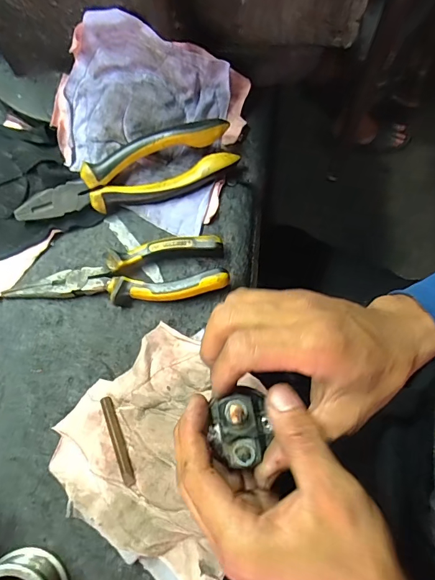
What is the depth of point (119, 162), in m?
0.344
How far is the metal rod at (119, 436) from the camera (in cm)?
31.5
